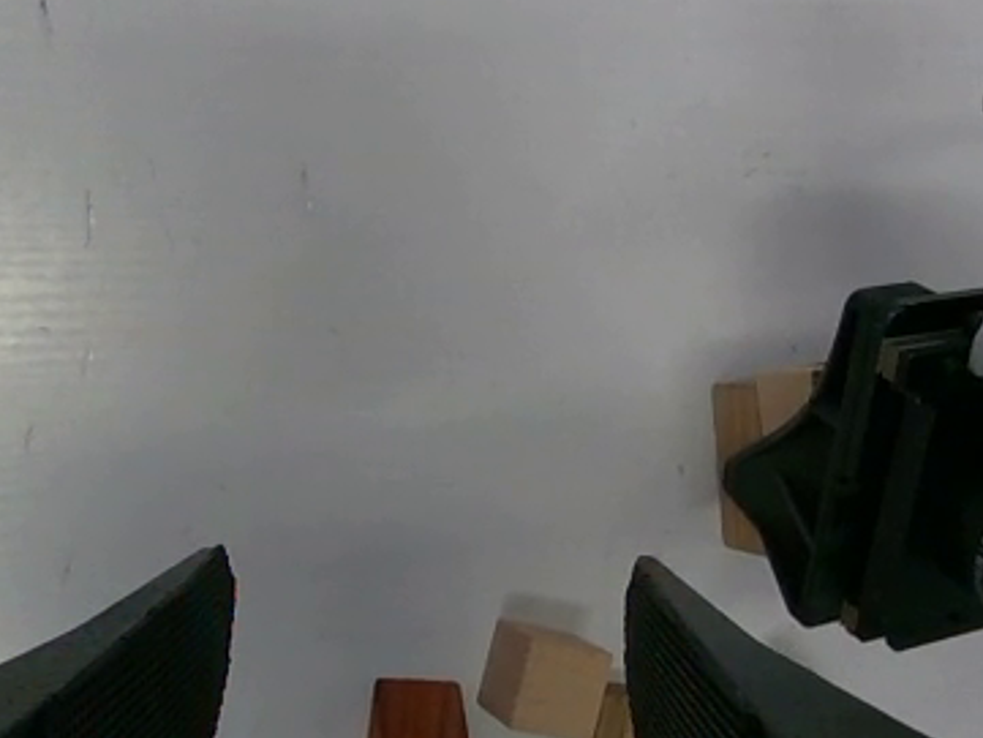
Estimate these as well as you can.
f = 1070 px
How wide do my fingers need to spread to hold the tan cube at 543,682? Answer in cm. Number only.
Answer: 3.9
